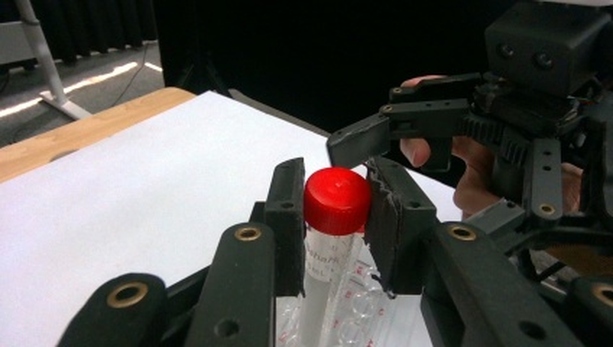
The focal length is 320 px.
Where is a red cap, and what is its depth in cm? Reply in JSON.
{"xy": [337, 190], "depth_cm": 9.2}
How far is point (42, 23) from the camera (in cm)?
174.3
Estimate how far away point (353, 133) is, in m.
0.185
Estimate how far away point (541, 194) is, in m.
0.126
